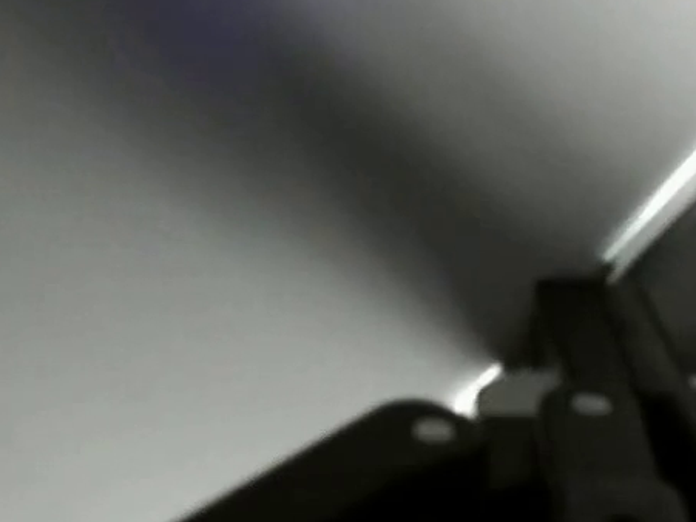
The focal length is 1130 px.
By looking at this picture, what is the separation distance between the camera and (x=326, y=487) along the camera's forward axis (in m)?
0.109

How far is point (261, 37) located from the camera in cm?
17.9

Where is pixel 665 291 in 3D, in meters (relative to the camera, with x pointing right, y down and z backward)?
(0.047, 0.004, -0.165)

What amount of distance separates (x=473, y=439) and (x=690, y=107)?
70 mm

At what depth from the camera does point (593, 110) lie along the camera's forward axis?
167 millimetres

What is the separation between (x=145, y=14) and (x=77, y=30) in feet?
0.041

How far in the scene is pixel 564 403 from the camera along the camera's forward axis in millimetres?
127

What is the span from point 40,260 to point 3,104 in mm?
27

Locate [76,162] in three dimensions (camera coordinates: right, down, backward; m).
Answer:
(-0.046, -0.017, -0.192)

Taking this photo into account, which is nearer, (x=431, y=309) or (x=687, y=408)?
(x=687, y=408)

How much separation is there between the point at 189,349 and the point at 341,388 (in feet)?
0.090

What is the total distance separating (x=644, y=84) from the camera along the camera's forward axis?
16.4 centimetres

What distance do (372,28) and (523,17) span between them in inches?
0.92

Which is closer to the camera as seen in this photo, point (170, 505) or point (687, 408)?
point (687, 408)

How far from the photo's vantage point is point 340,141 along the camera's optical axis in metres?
0.178

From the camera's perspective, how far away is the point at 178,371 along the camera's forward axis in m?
0.192

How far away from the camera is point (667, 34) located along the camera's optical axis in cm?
16.3

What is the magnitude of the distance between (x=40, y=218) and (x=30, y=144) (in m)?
0.013

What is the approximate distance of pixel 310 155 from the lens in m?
0.180

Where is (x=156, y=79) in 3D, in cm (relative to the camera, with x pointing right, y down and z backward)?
(-3.1, -3.0, -18.5)
